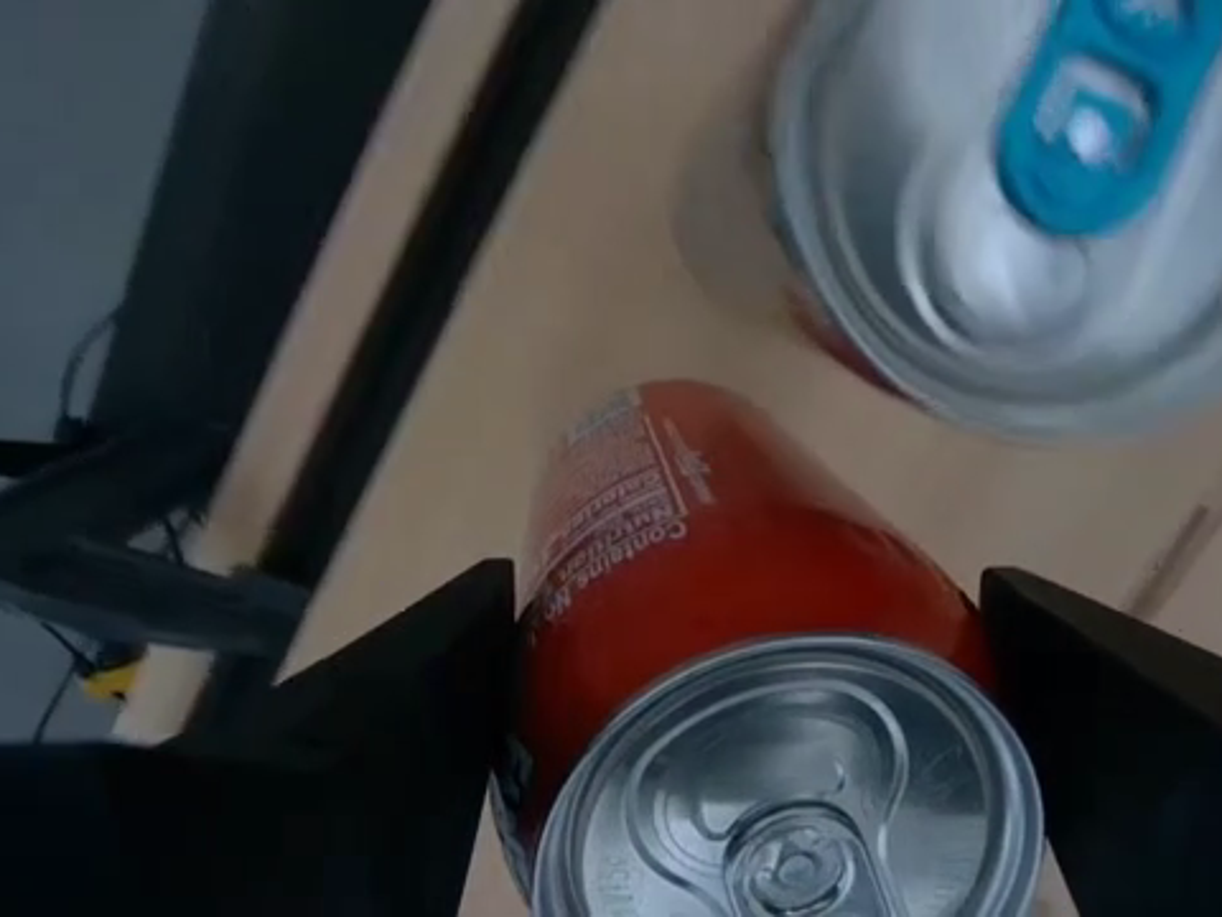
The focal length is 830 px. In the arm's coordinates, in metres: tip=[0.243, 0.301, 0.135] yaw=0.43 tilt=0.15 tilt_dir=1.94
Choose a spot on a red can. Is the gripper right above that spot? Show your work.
Red can: pixel (729, 599)
Spot straight below the gripper: (771, 609)
Offset right in the picture ≈ -0.006 m
Offset up in the picture ≈ 0.013 m
Picture right, in the arm's axes = (cos(yaw), sin(yaw)) = (cos(0.43), sin(0.43)) = (0.909, 0.417)
Picture up, in the arm's axes = (-sin(yaw), cos(yaw)) = (-0.417, 0.909)
Move = offset right × picture right + offset up × picture up = -0.006 × (0.909, 0.417) + 0.013 × (-0.417, 0.909) = (-0.011, 0.009) m
Target = tip + move = (0.243, 0.301) + (-0.011, 0.009) = (0.232, 0.310) m
Distance to move = √((-0.011)² + 0.009²) = 0.014 m
Lined up (within 0.02 m)? 0.014 < 0.02, so yes
